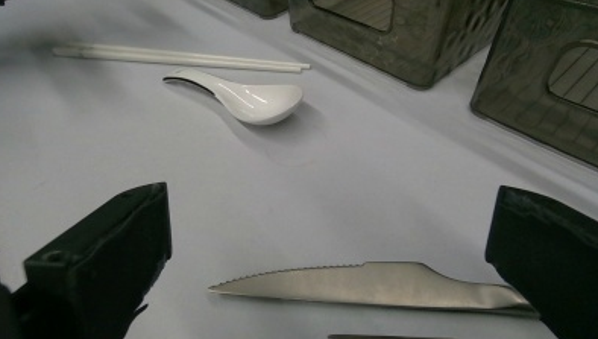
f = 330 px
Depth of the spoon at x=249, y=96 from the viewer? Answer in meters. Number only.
0.226
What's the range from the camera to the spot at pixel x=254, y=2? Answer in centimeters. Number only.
32.8
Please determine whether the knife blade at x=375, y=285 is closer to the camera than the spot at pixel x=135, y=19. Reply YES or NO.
YES
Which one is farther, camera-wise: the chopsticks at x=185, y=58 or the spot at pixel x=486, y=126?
chopsticks at x=185, y=58
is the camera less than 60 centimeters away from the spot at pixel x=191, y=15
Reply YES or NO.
YES
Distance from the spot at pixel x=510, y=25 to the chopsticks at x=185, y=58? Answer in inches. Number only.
9.6
